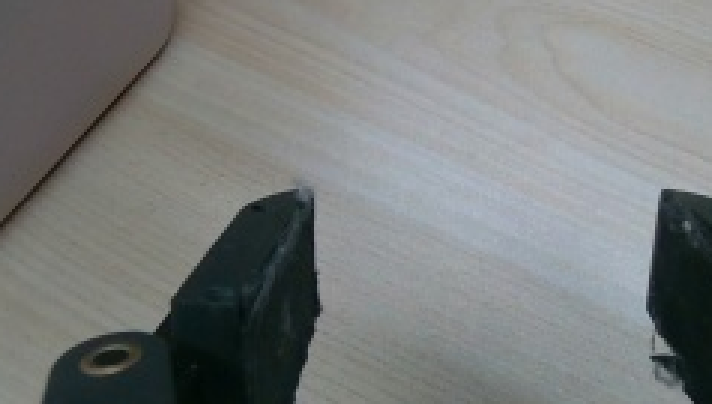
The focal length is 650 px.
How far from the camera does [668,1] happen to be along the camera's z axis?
0.582 ft

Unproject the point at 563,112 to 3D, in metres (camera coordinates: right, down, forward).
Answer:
(0.054, -0.023, 0.163)

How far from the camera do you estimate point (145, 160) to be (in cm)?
16.6

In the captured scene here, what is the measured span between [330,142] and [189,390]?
0.099 metres

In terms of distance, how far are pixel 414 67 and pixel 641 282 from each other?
3.13 inches

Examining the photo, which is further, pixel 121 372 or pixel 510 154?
pixel 510 154

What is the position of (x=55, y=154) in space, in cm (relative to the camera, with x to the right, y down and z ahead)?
(-7.0, -1.1, 16.2)

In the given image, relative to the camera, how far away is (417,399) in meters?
0.134

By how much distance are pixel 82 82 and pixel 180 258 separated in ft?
0.157

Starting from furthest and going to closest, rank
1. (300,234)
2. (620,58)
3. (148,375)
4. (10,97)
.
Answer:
(620,58)
(10,97)
(300,234)
(148,375)

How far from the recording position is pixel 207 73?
0.177 meters

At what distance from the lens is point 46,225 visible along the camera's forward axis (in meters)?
0.160

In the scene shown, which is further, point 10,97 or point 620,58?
point 620,58

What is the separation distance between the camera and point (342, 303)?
14.5 centimetres

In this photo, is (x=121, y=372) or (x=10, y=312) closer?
(x=121, y=372)

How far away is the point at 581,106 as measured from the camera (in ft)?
0.536

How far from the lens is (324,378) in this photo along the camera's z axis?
5.42 inches

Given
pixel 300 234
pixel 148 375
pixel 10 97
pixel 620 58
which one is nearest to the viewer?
pixel 148 375

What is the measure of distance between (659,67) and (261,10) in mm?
111

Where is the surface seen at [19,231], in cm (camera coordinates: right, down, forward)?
(-7.7, 0.7, 15.9)

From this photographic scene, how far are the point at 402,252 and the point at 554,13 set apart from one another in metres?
0.084

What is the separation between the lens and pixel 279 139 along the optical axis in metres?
0.166

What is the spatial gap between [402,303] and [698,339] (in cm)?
7.1
